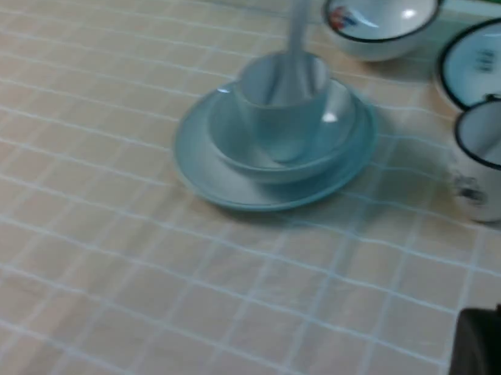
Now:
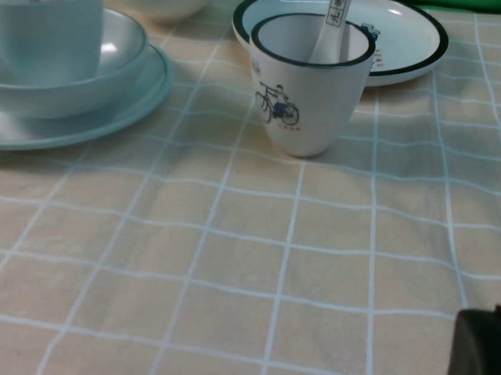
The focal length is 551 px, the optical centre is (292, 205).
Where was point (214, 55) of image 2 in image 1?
[414, 100]
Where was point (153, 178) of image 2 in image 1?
[350, 238]
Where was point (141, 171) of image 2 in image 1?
[341, 230]
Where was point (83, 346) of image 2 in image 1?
out of view
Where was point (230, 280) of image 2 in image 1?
[407, 345]
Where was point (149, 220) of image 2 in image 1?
[346, 279]
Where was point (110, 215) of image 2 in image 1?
[317, 271]
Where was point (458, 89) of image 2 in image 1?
out of view
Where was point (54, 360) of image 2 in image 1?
out of view
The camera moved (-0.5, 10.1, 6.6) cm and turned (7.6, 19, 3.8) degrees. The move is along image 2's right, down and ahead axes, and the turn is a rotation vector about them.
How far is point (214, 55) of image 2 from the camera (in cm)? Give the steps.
In image 1: (414, 100)
Lens distortion: small
With the camera's turn undone = (414, 100) rotated by (-7.6, -19, -3.8) degrees = (224, 174)
Parallax in y = 174 - 55 = 119 px
Pixels from centre = 174 - 205 = -31 px
Depth = (focal length × move down - pixels from centre × move ahead) / parallax = (551 × 10.1 - (-31) × 6.6) / 119 = (5565.1 - (-204.6)) / 119 = 5769.7 / 119 = 48.5 cm
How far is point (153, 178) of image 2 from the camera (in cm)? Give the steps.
In image 1: (350, 238)
Lens distortion: small
With the camera's turn undone = (350, 238) rotated by (-7.6, -19, -3.8) degrees = (169, 317)
Parallax in y = 317 - 178 = 139 px
Pixels from centre = 317 - 205 = 112 px
Depth = (focal length × move down - pixels from centre × move ahead) / parallax = (551 × 10.1 - 112 × 6.6) / 139 = (5565.1 - 739.2) / 139 = 4825.9 / 139 = 34.7 cm
